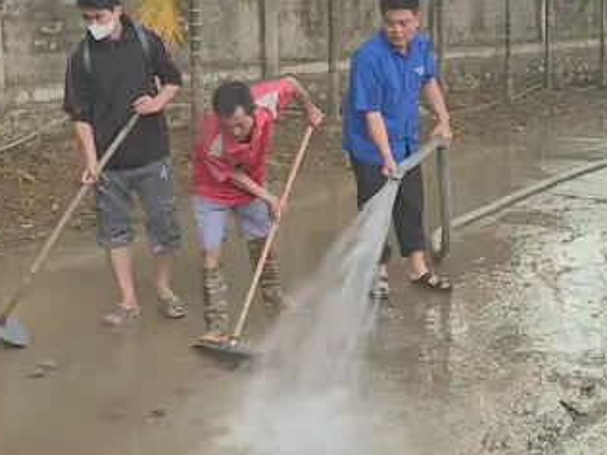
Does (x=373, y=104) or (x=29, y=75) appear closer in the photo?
(x=373, y=104)

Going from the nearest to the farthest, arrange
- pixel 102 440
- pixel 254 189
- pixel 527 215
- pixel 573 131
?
pixel 102 440
pixel 254 189
pixel 527 215
pixel 573 131

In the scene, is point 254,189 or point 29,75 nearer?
point 254,189

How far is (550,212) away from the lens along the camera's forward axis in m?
7.92

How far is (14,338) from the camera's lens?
4979 mm

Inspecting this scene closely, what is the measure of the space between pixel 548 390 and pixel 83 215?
4456 millimetres

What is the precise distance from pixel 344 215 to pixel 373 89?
9.01ft

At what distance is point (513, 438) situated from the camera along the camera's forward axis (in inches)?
152

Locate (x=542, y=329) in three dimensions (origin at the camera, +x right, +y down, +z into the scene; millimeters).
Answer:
(1300, 553, 5123)

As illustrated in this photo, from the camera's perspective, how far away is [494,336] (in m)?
5.03

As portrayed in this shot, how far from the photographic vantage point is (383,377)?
454cm

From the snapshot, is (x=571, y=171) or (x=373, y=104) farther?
(x=571, y=171)

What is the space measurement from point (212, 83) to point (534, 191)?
4.22 m

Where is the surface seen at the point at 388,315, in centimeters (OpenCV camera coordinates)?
(49, 50, 541)

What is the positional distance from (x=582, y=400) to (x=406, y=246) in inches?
74.0

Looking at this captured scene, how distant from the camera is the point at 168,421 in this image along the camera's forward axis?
161 inches

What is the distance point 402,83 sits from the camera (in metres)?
5.44

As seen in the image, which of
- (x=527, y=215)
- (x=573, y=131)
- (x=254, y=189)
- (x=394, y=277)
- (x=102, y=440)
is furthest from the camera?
(x=573, y=131)

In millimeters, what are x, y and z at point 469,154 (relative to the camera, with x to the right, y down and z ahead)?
(1954, -858, 11049)

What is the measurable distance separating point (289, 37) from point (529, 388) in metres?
8.37

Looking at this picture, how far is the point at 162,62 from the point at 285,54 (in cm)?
683

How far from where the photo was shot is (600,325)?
203 inches

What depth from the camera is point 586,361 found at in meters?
4.65
